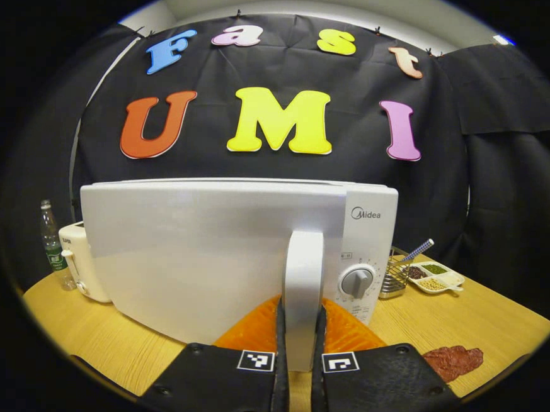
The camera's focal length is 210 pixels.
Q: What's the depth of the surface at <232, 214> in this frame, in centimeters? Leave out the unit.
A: 12.7
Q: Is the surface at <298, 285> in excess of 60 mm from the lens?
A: yes
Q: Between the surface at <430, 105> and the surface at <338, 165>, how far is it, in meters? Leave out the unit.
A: 0.628
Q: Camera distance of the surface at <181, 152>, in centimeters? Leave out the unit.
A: 62.3
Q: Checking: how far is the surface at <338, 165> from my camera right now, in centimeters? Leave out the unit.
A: 63.4
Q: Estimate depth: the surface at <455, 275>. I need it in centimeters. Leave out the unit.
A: 31.7
